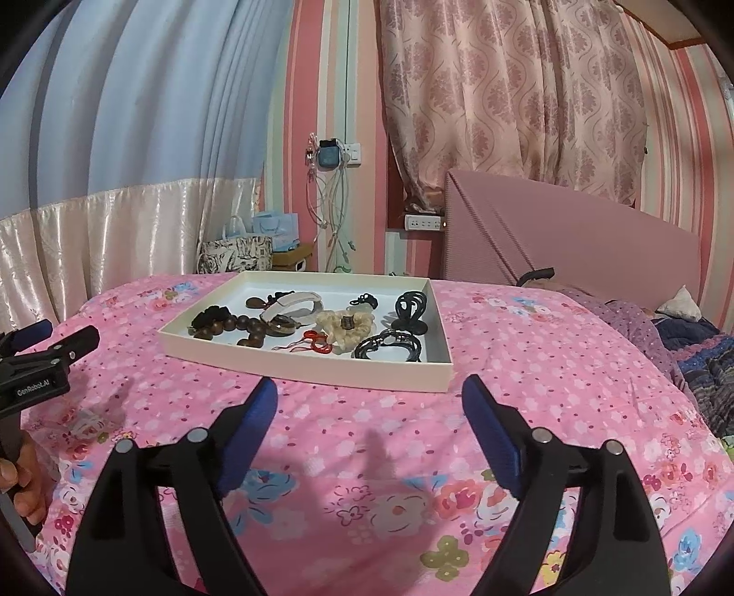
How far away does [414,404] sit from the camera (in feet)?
0.76

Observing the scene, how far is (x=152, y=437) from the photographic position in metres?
0.16

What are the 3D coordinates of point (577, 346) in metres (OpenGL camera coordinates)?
(0.278, -0.061, -0.295)

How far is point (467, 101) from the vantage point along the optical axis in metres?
0.86

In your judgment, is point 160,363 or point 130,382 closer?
point 130,382

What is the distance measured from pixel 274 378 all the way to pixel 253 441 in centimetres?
19.2

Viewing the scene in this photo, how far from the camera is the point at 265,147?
1030mm

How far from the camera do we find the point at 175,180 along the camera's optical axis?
56.4 centimetres

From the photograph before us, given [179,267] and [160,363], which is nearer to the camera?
[160,363]

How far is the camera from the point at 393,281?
45.5 centimetres

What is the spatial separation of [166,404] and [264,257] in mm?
681

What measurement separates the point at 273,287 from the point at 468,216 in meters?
0.79

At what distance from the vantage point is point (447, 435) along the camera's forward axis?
0.20m

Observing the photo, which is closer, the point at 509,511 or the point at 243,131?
the point at 509,511

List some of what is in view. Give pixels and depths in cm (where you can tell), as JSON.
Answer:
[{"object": "shallow cream tray", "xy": [294, 365], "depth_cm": 25.0}, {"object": "white band", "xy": [292, 300]}, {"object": "cream scrunchie", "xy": [341, 328], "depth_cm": 32.1}, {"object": "brown wooden bead bracelet", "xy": [239, 325]}, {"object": "pink headboard", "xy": [573, 239], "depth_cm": 94.9}]

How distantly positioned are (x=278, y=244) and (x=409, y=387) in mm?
860

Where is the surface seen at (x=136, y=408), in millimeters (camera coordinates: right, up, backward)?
(-220, -103, -188)

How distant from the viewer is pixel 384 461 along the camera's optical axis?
0.572ft
